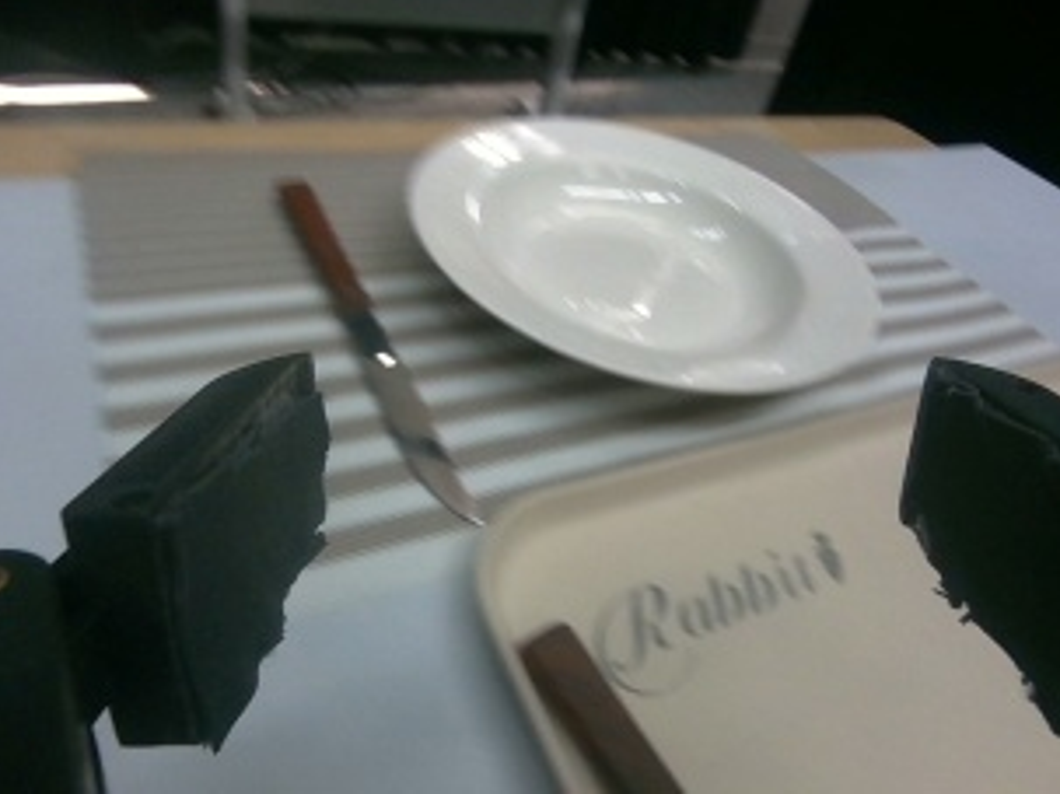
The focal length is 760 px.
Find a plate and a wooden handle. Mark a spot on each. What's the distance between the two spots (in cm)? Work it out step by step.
Plate: pixel (641, 253), depth ~ 37.9 cm
Wooden handle: pixel (564, 673), depth ~ 21.0 cm
Gap across the image ~ 14.9 cm
Depth gap = 37.9 - 21.0 = 16.9 cm
Total distance = sqrt(gap across the image**2 + depth gap**2) = sqrt(14.9**2 + 16.9**2) = 22.5 cm
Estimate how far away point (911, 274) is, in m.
0.439
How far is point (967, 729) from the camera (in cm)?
22.4
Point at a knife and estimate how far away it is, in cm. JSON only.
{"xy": [390, 379], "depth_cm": 28.2}
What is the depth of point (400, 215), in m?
0.371
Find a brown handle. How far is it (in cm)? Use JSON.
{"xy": [302, 201], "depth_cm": 34.6}
